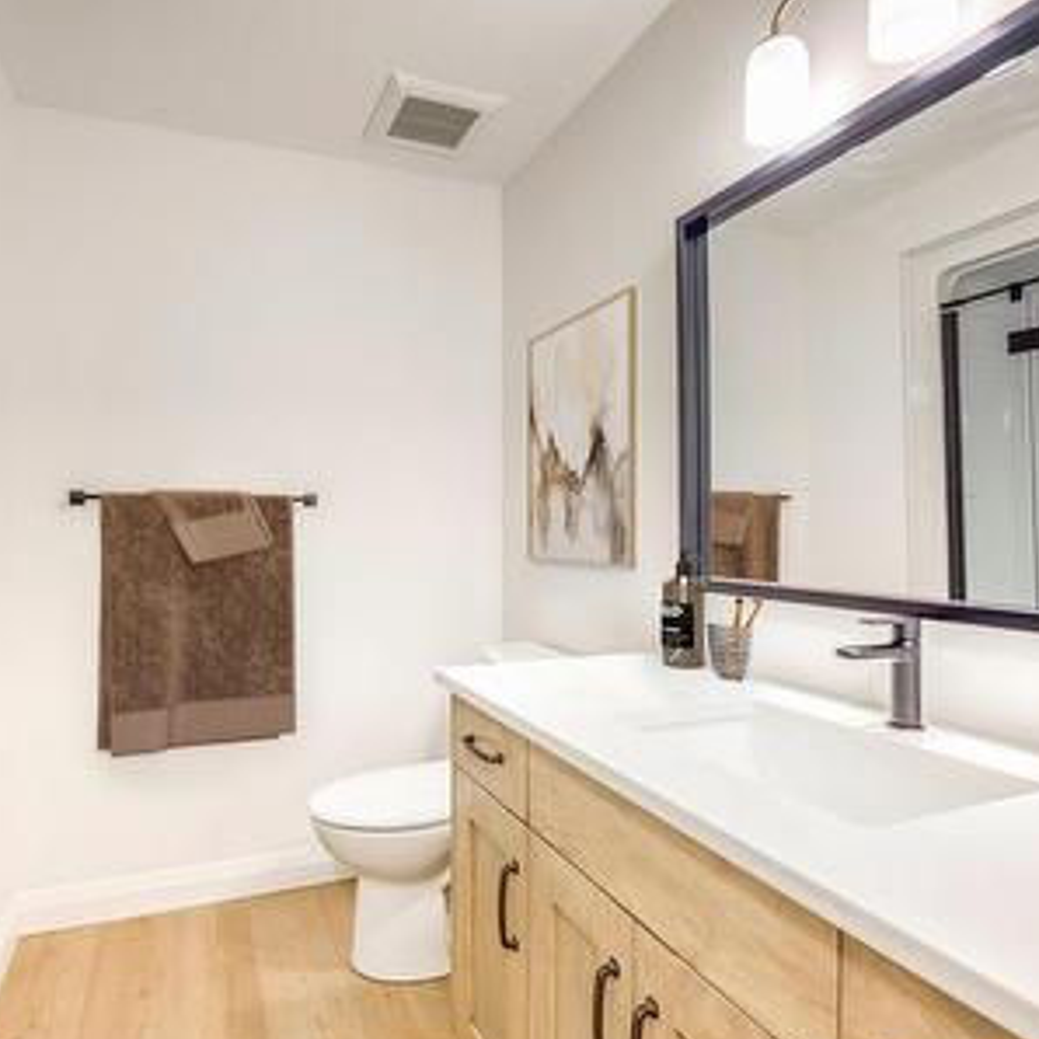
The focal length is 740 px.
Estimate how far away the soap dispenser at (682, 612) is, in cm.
155.1
